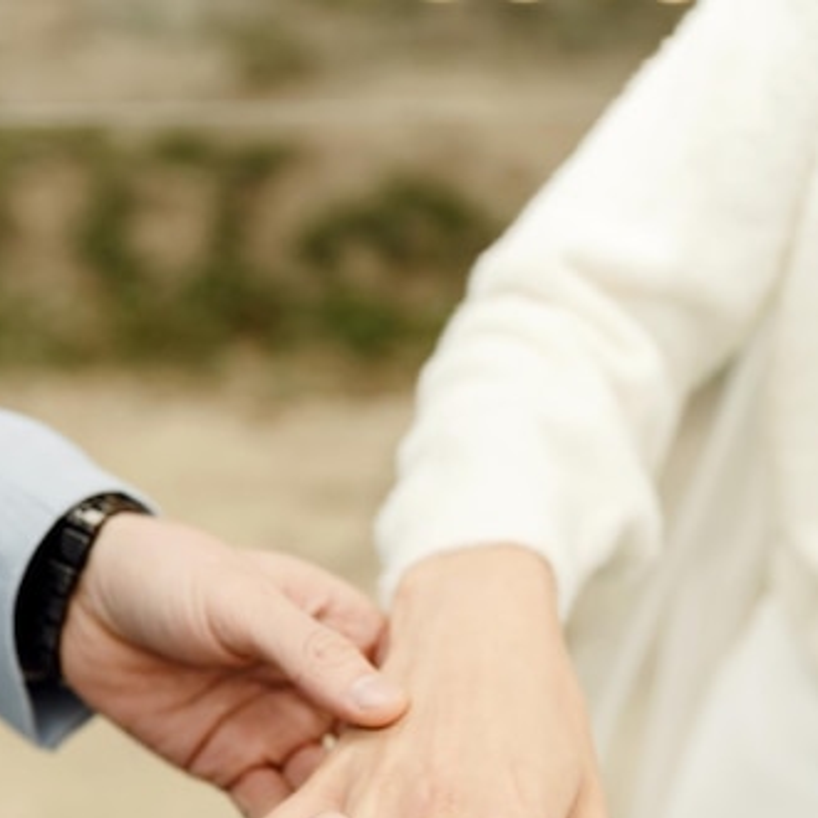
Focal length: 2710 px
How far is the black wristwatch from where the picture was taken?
I'd estimate 76.7 centimetres.
